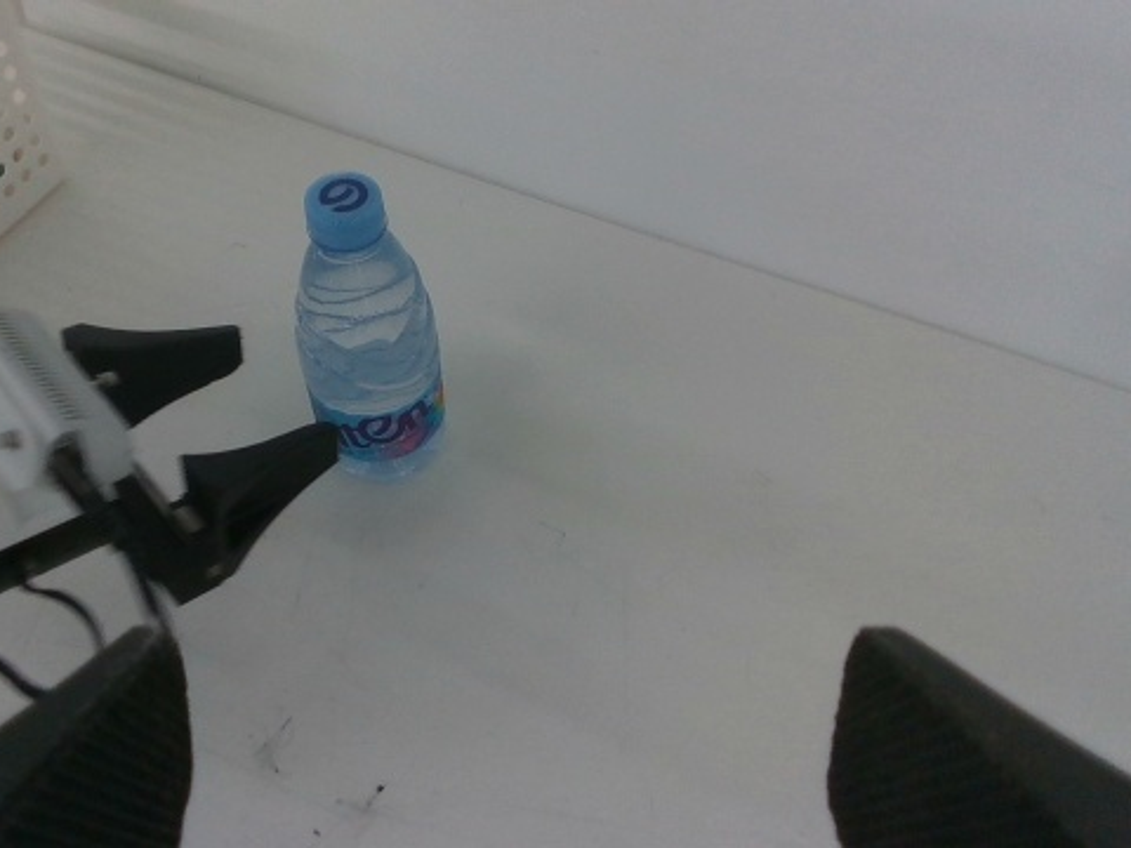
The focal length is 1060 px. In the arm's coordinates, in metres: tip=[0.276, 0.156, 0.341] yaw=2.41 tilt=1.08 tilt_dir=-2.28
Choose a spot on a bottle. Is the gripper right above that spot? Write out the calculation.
Bottle: at (371, 354)
Spot straight below the gripper: below the picture
Gap right in the picture ≈ -0.050 m
Gap up in the picture ≈ 0.280 m
Picture right, in the arm's axes = (cos(yaw), sin(yaw)) = (cos(2.41), sin(2.41)) = (-0.744, 0.668)
Picture up, in the arm's axes = (-sin(yaw), cos(yaw)) = (-0.668, -0.744)
Move = gap right × picture right + gap up × picture up = -0.050 × (-0.744, 0.668) + 0.280 × (-0.668, -0.744) = (-0.150, -0.242) m
Target = tip + move = (0.276, 0.156) + (-0.150, -0.242) = (0.126, -0.086) m
Distance to move = √((-0.150)² + (-0.242)²) = 0.285 m
Lined up (within 0.02 m)? 0.285 ≥ 0.02, so no
